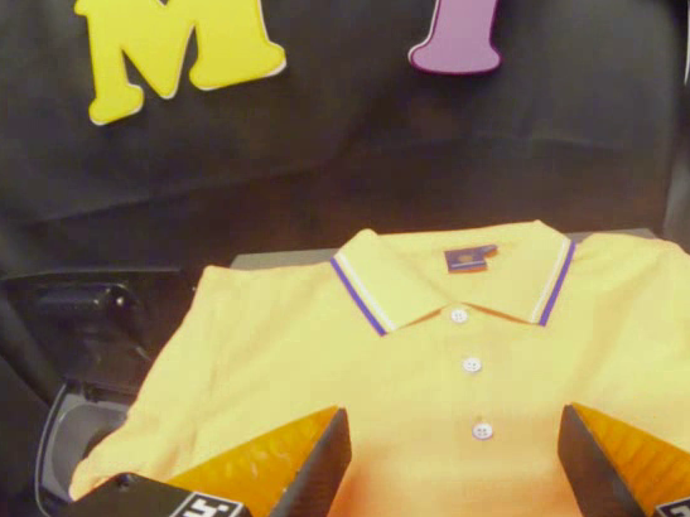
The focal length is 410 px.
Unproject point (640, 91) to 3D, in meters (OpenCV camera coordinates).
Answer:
(0.419, -0.297, 0.438)

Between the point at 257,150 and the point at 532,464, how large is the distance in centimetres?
59.8

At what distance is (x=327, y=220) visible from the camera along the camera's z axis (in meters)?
0.681

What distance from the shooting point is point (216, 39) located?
1.654ft

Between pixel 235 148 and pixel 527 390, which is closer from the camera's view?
pixel 527 390

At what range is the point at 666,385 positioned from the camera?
14.3 cm

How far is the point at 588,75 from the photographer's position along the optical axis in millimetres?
458

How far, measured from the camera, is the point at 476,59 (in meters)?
0.502

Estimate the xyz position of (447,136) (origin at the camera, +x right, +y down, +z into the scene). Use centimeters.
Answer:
(14.7, -21.4, 58.0)

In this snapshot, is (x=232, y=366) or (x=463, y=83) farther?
(x=463, y=83)

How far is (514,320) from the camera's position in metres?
0.202

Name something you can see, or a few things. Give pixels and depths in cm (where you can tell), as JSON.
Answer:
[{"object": "yellow polo shirt", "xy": [464, 401], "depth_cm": 16.9}, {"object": "washing machine", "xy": [80, 420]}]

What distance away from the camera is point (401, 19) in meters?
0.482

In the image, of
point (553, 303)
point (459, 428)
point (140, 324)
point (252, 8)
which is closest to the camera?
point (459, 428)

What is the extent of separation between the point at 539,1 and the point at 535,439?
618 millimetres

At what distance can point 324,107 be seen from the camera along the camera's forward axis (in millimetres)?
569

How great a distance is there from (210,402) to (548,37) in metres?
0.629

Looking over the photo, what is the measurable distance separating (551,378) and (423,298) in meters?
0.091
